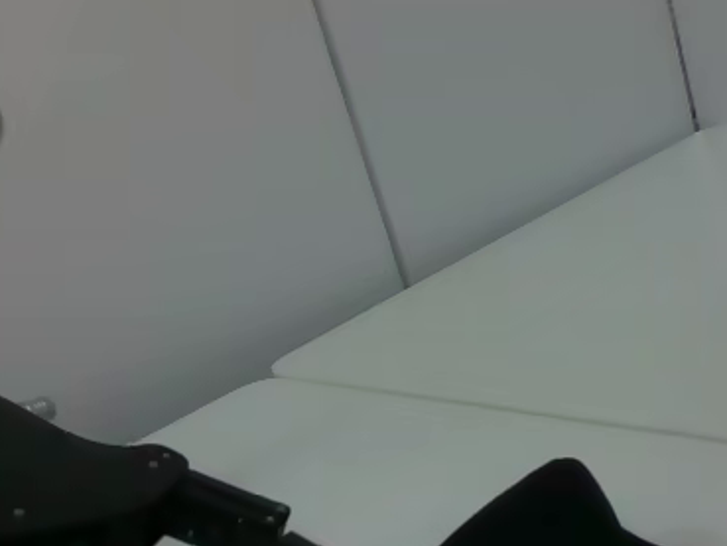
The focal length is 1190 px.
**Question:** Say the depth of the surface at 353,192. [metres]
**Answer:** 1.004 metres

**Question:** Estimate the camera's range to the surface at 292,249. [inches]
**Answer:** 38.4 inches

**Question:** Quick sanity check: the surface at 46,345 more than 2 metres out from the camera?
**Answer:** no

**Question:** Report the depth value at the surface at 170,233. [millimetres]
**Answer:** 915 millimetres

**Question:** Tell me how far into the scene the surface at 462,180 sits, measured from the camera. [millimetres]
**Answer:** 1065 millimetres

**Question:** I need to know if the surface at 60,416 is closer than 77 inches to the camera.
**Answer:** yes

